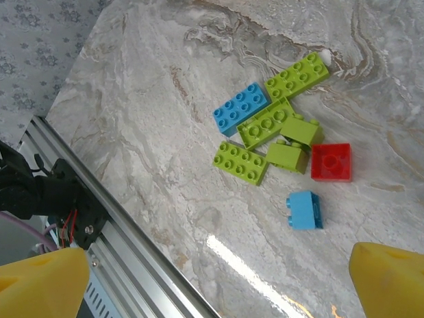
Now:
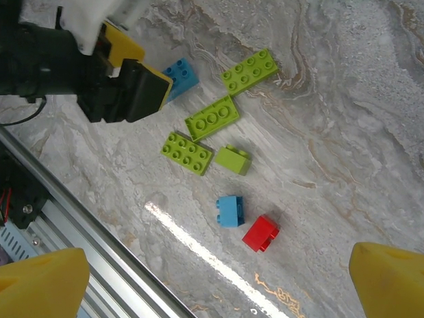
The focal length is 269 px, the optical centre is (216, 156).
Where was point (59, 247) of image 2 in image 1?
[114, 268]
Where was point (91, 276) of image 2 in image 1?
[143, 300]
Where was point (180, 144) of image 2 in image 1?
[232, 153]
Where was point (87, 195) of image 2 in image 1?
[141, 214]
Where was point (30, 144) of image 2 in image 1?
[94, 169]
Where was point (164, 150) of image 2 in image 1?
[215, 161]
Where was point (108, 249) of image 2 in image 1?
[161, 272]
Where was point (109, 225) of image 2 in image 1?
[161, 245]
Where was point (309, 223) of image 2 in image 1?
[402, 238]
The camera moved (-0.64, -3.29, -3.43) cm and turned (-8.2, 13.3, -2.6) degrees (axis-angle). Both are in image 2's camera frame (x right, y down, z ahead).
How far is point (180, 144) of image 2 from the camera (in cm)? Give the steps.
Match in image 1: (232, 153)
Lens distortion: small
With the camera's turn undone = (232, 153) rotated by (8.2, -13.3, 2.6) degrees = (170, 113)
Parallax in y = 113 - 144 = -31 px
Pixels from centre = 113 - 156 = -43 px
Depth = (focal length · move down - pixels from centre · move ahead) / parallax = (269 · (-3.29) - (-43) · (-3.43)) / (-31) = (-885.01 - 147.49) / (-31) = -1032.5 / (-31) = 33.3 cm
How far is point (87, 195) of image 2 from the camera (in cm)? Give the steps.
Match in image 1: (141, 214)
Lens distortion: small
With the camera's turn undone = (141, 214) rotated by (8.2, -13.3, 2.6) degrees = (68, 173)
Parallax in y = 173 - 195 = -22 px
Pixels from centre = 173 - 156 = 17 px
Depth = (focal length · move down - pixels from centre · move ahead) / parallax = (269 · (-3.29) - 17 · (-3.43)) / (-22) = (-885.01 - (-58.31)) / (-22) = -826.7 / (-22) = 37.6 cm
